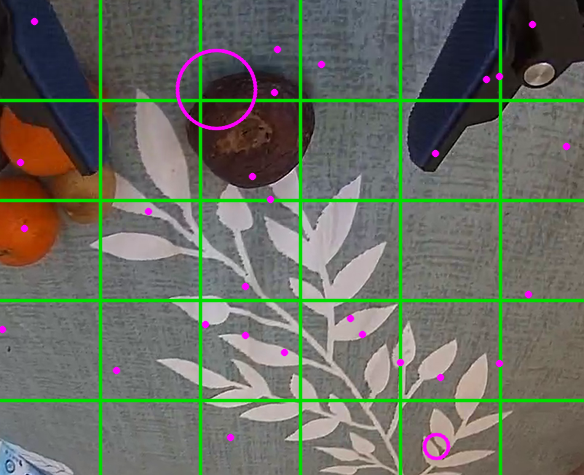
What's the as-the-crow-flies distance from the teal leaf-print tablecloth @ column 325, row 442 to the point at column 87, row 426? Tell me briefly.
Around 16.9 centimetres, point to point.

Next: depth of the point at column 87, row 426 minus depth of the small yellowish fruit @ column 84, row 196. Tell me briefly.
Close to 12.1 centimetres.

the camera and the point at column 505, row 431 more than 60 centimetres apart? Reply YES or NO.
NO

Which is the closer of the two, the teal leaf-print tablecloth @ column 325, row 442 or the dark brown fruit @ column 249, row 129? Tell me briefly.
Should be the dark brown fruit.

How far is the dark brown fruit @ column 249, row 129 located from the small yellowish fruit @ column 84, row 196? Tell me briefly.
I'd say 6.7 centimetres.

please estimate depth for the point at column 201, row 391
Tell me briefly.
Maybe 24.6 centimetres.

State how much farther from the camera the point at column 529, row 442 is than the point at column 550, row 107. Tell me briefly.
Roughly 11.2 centimetres farther from the camera.

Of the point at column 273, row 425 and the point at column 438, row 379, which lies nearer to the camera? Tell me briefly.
The point at column 438, row 379 is in front.

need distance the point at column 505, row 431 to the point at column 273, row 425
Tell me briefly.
They're about 15.2 centimetres apart.

